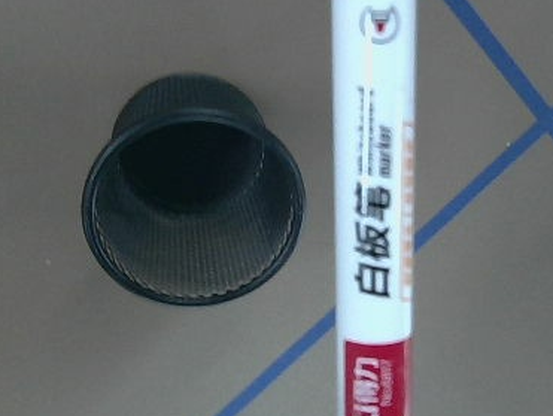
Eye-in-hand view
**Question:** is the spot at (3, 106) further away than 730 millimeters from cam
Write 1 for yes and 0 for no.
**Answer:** 0

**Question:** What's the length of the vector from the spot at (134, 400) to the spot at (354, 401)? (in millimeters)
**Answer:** ~339 millimeters.

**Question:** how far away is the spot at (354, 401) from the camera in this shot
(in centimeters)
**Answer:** ~13.4 centimeters.

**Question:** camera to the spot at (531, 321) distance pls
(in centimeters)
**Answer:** ~47.0 centimeters.

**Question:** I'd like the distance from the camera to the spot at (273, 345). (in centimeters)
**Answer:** ~44.6 centimeters.

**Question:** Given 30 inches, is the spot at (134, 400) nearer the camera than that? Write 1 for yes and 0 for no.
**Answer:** 1

